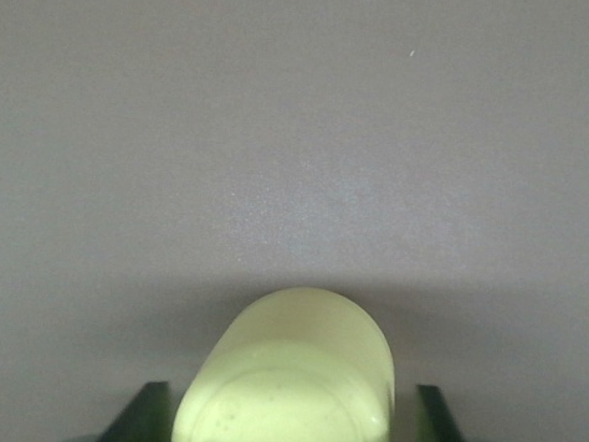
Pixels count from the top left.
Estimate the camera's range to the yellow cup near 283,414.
Approx. 119 mm
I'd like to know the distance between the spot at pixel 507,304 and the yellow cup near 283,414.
Approx. 123 mm
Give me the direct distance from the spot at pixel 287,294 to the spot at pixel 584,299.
Approx. 126 mm
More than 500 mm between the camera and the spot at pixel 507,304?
No
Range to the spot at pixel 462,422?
Approx. 195 mm
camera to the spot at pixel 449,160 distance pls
Approx. 206 mm
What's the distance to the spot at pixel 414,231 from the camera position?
Approx. 204 mm
